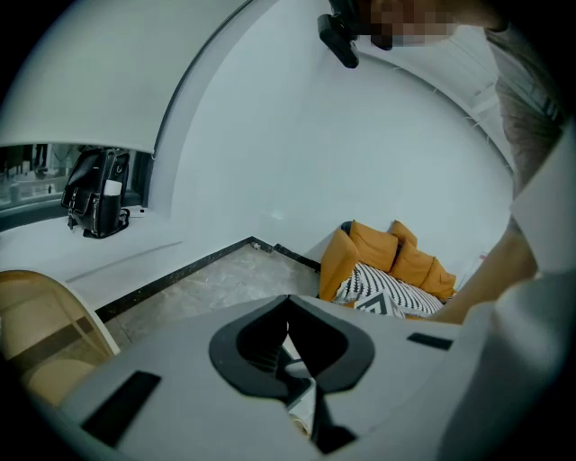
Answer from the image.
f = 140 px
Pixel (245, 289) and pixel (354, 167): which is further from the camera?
Pixel (354, 167).
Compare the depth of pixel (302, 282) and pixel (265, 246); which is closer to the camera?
Pixel (302, 282).
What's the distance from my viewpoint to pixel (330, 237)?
Approx. 134.0 centimetres.
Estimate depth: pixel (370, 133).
Approx. 105.3 centimetres.
